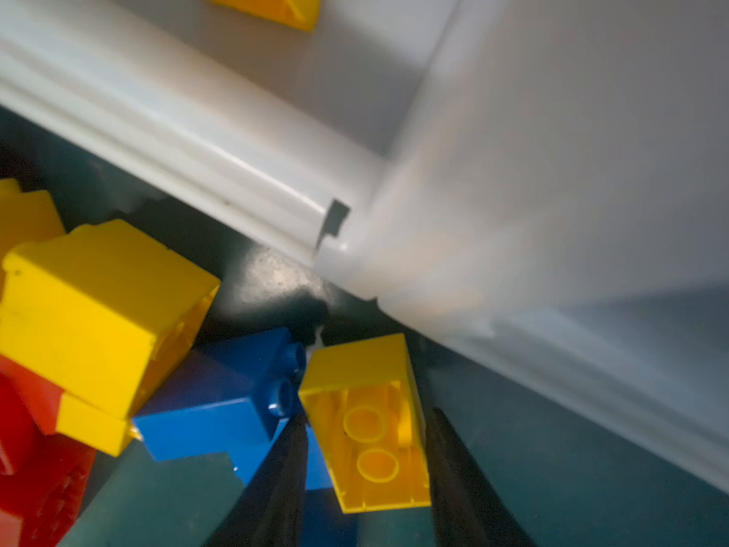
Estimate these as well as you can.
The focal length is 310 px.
Working right-to-left across the frame, which of the yellow brick located at (105, 304) and the blue lego located at (220, 405) gets handled last, the blue lego located at (220, 405) or the yellow brick located at (105, 304)?
a) the blue lego
b) the yellow brick
=> b
If a detector's box slid from the yellow brick located at (105, 304) onto the yellow lego located at (360, 397) by mistake, did it slide left or right?
a) right
b) left
=> a
A person stands across from the camera looking straight at it. To that person, is the yellow lego located at (360, 397) on the left or right side of the blue lego located at (220, 405)?
a) right
b) left
=> b
